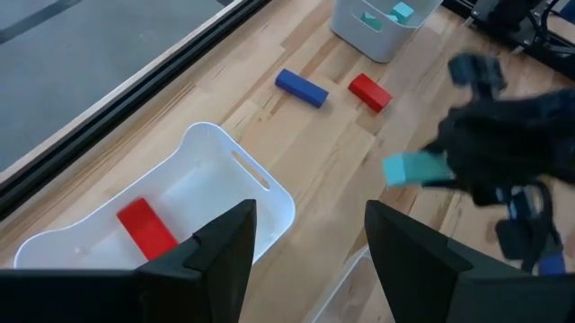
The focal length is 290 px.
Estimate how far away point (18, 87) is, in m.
1.273
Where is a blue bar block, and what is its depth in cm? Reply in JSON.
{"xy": [300, 88], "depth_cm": 41.7}
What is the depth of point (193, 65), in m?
0.417
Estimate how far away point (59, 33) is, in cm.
142.9
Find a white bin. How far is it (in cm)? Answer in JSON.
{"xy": [378, 43], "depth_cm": 45.6}
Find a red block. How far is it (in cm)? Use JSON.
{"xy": [154, 240], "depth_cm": 28.8}
